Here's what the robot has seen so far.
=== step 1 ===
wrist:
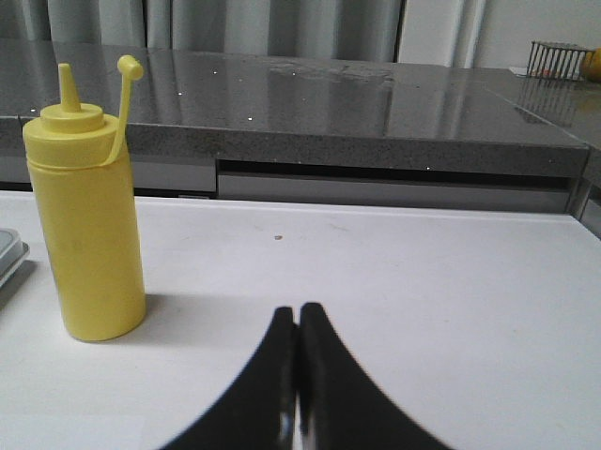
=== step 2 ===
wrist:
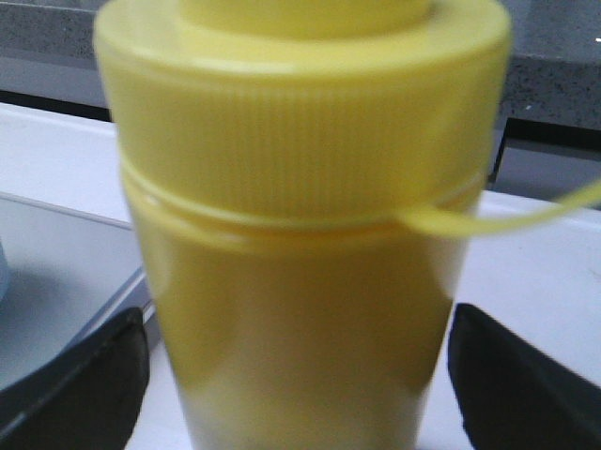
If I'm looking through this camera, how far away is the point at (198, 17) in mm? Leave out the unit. 91
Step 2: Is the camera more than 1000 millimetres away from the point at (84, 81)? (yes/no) no
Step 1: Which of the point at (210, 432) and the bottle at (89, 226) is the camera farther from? bottle at (89, 226)
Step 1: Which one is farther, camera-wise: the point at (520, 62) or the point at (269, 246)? point at (520, 62)
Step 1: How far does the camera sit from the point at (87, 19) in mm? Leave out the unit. 1080
